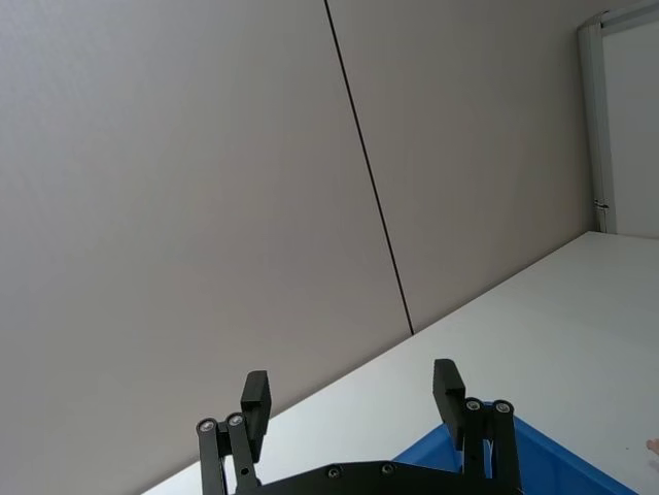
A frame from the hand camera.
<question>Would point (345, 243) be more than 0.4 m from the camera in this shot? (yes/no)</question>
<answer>Yes.</answer>
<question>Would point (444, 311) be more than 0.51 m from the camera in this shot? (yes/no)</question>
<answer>Yes.</answer>
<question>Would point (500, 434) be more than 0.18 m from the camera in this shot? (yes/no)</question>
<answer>No.</answer>
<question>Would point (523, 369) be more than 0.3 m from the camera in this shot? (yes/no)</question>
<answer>Yes.</answer>
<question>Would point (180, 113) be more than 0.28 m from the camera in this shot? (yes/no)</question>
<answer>Yes.</answer>
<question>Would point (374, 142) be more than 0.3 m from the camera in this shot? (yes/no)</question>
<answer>Yes.</answer>
